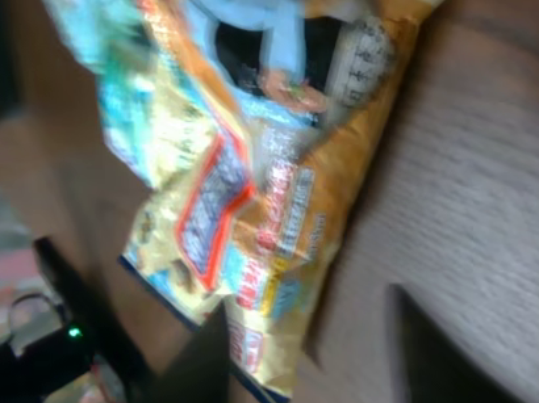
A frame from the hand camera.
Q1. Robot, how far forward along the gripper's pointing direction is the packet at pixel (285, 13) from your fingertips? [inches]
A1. 2.0 inches

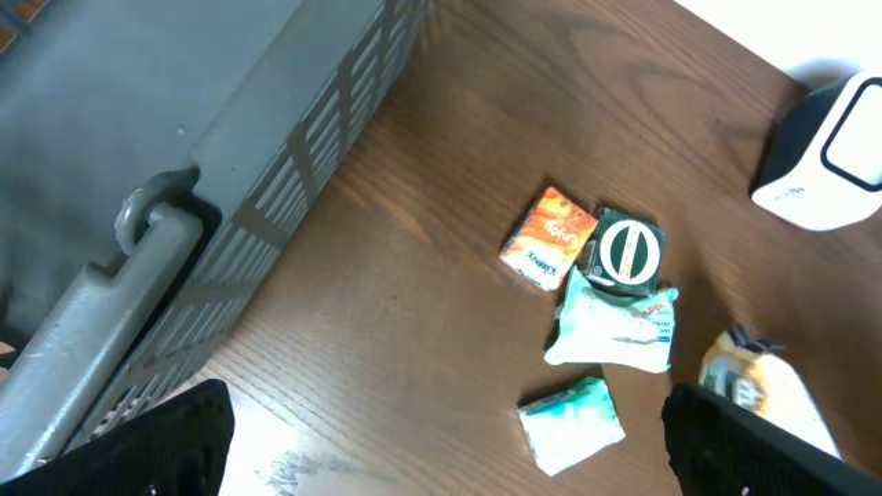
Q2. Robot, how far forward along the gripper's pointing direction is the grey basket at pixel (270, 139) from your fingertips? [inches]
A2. 1.5 inches

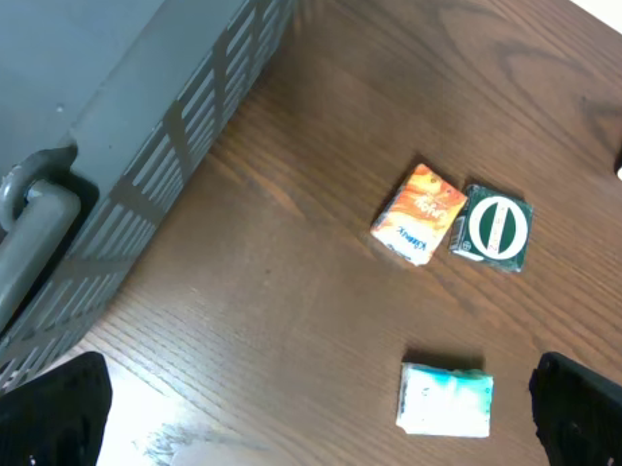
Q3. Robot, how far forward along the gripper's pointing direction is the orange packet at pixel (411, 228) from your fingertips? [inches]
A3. 10.2 inches

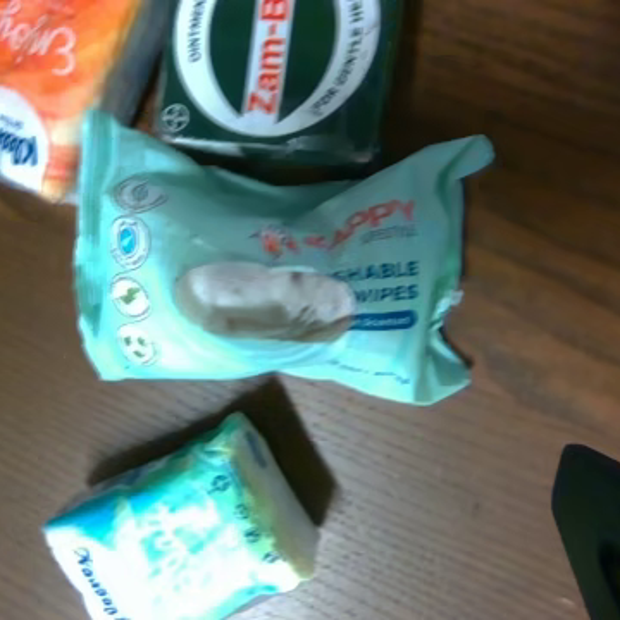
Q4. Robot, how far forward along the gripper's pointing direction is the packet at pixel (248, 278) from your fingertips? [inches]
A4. 2.6 inches

